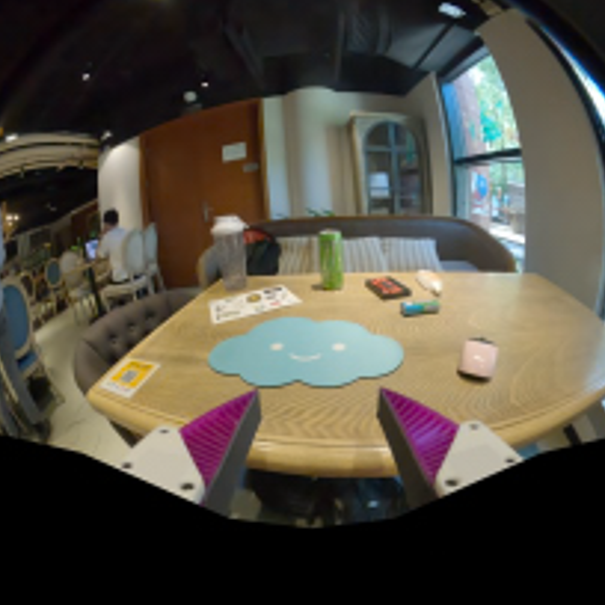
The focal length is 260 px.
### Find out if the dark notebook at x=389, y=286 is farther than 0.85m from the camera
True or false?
false

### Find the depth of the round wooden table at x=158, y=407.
From where the picture was taken, the round wooden table at x=158, y=407 is about 0.311m away.

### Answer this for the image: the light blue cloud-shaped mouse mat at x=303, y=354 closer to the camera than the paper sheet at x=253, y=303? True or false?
true

